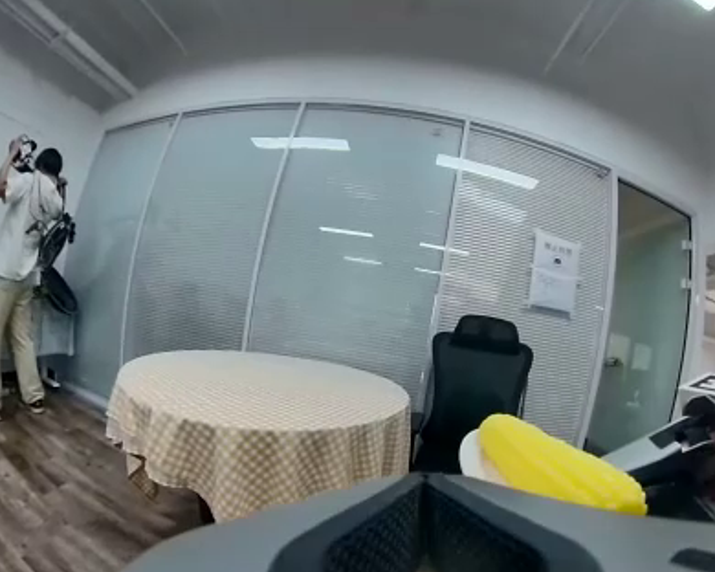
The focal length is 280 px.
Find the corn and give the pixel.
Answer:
[558, 462]

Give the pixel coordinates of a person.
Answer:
(19, 275)

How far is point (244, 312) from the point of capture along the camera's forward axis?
1671mm

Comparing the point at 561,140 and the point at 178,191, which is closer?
the point at 561,140

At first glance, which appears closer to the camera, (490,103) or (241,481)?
(241,481)

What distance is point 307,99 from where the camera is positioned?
1839 mm

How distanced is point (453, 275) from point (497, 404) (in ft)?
2.47

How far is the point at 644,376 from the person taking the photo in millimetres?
1241

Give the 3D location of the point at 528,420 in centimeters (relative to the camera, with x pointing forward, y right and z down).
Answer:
(130.3, 101.2, 78.7)

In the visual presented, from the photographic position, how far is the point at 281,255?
169.3cm

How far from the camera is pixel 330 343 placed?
5.126 ft

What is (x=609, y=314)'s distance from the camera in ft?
4.31

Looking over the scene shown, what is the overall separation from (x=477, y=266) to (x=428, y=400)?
83.1 centimetres

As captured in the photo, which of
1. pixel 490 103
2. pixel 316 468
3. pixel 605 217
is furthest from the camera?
pixel 490 103

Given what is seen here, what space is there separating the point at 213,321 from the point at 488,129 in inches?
84.67

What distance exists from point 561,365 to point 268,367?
162.1 centimetres

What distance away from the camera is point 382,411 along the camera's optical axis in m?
0.70

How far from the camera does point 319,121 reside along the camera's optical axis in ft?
5.97

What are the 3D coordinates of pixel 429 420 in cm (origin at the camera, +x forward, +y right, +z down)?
(119.8, 34.0, 65.4)

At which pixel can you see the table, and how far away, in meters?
(259,418), 0.543 meters
